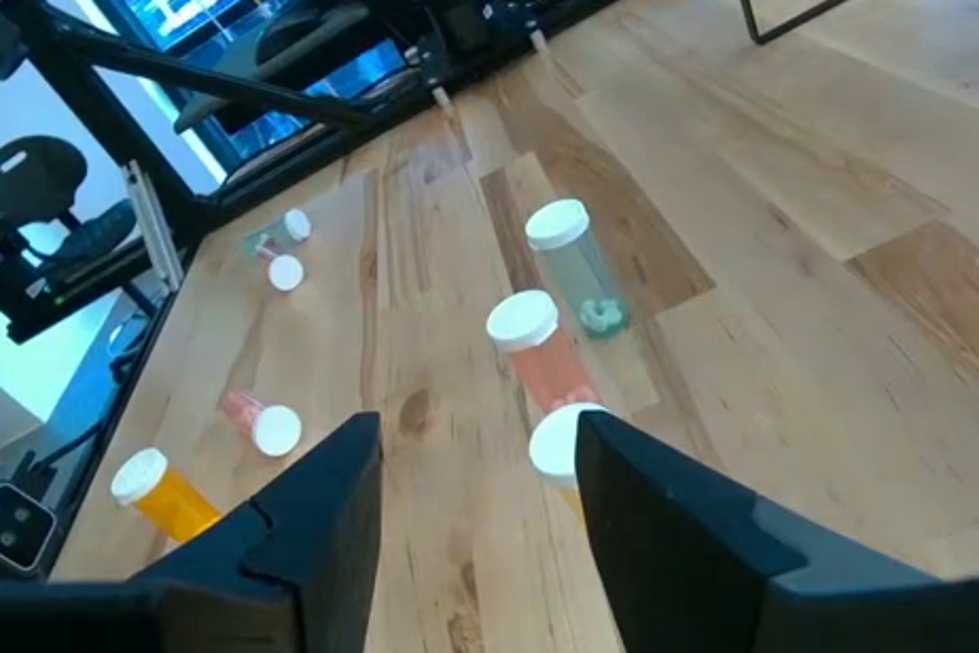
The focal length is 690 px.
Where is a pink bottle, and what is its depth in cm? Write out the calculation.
Location: (526, 333)
Endpoints: (515, 367), (569, 341)
Size in pixels = √((569 − 515)² + (367 − 341)²) = 60 px
Actual size ≈ 2.2 cm
Distance = focal length × actual size ÷ size in pixels = 690 × 2.2 ÷ 60 = 25.3 cm
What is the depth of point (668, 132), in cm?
41.9
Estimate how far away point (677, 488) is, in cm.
7.7
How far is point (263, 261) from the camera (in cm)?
60.8
